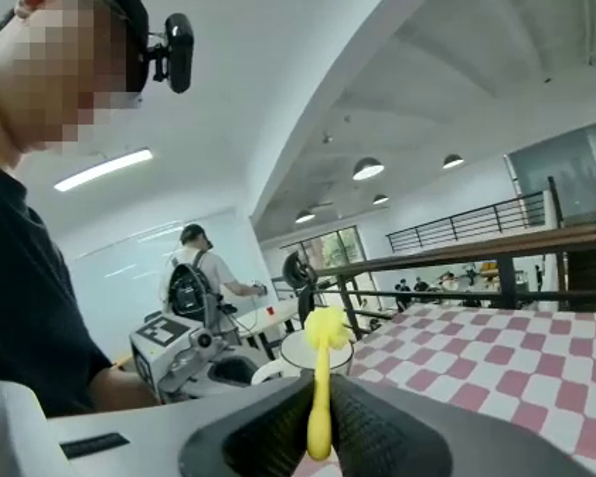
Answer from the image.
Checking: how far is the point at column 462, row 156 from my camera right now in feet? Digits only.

13.3

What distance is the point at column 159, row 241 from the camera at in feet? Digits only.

9.3

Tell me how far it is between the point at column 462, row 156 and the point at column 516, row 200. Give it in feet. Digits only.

5.2

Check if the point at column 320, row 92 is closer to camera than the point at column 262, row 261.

yes

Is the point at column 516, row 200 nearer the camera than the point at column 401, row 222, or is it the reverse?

point at column 516, row 200

